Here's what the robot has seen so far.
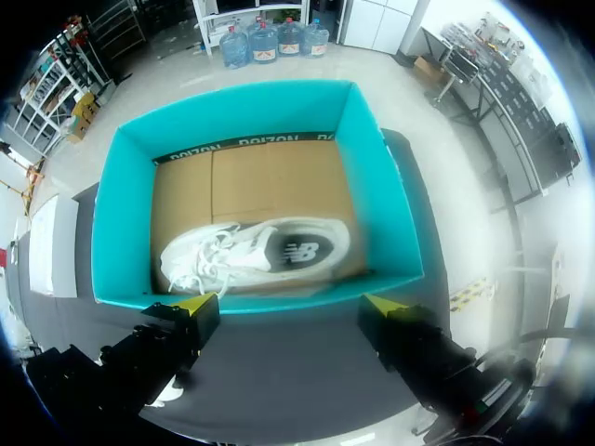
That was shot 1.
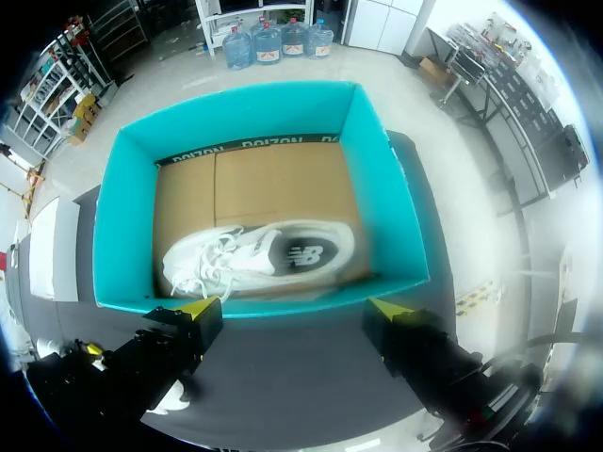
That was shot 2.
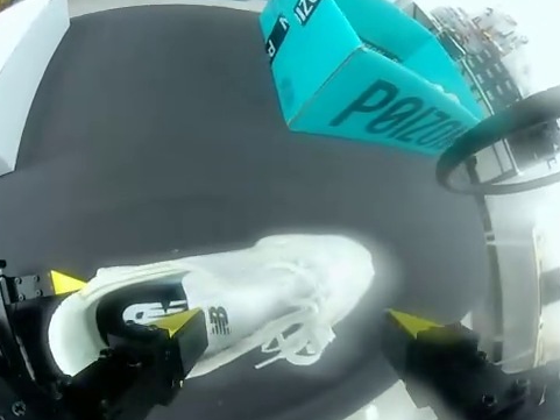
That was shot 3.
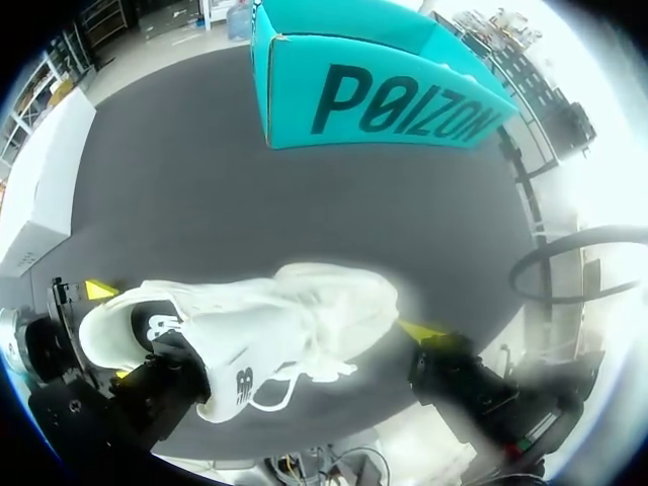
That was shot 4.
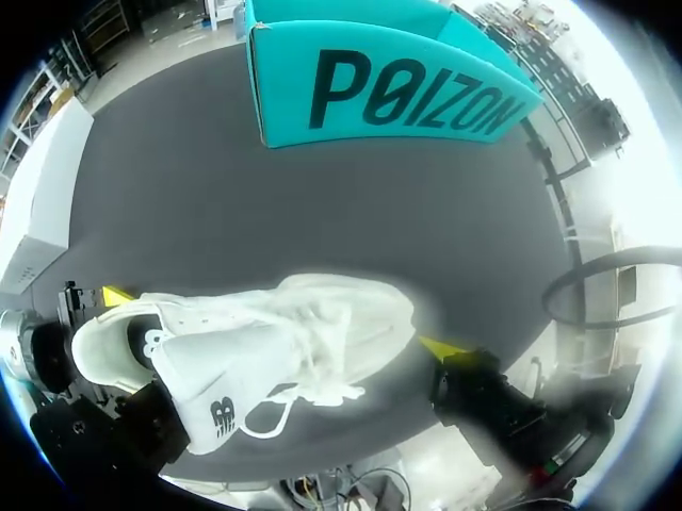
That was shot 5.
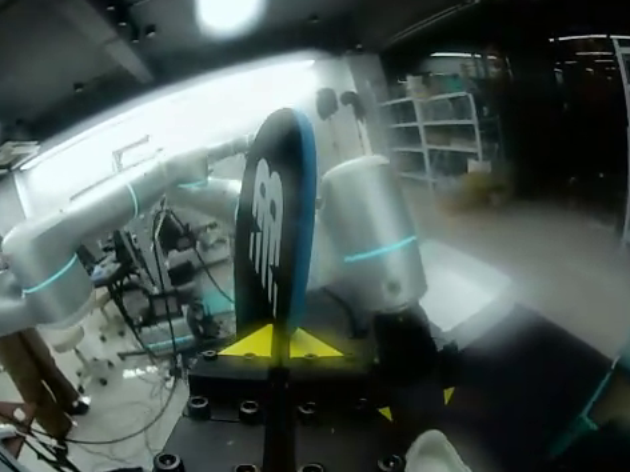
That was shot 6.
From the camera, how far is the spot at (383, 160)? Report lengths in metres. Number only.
0.331
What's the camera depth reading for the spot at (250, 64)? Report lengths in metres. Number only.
3.980
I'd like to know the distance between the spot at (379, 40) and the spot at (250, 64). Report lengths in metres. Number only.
2.416
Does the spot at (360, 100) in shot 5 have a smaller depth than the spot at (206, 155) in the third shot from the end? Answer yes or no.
yes
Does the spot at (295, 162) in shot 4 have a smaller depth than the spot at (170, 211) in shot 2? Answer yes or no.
yes
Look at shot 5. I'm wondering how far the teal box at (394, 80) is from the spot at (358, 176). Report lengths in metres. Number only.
0.117
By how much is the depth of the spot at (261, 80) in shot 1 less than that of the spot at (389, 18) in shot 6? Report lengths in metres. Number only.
2.009
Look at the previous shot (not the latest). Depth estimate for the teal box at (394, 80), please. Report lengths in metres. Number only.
0.158
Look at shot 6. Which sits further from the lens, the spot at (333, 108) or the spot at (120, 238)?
spot at (333, 108)
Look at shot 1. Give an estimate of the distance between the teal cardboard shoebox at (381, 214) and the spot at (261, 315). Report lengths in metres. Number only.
0.242
